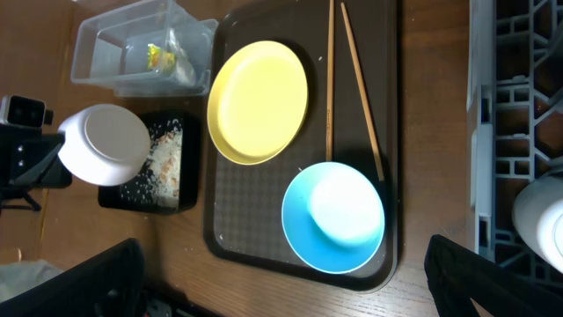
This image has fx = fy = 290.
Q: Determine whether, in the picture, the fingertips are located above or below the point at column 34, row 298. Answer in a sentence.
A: In the picture, the fingertips are above the point at column 34, row 298.
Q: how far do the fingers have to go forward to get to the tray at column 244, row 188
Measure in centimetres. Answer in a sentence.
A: The along-axis distance from the fingertips to the tray at column 244, row 188 works out to 30.6 cm.
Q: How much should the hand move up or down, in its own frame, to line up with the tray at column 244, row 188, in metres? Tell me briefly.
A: Go 0.155 m down.
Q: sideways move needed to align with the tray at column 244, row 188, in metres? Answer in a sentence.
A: Measured sideways from the fingers, the position of the tray at column 244, row 188 is 0.054 m to the left.
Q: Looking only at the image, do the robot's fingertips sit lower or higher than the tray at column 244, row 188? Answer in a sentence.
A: The robot's fingertips are lower in the image.
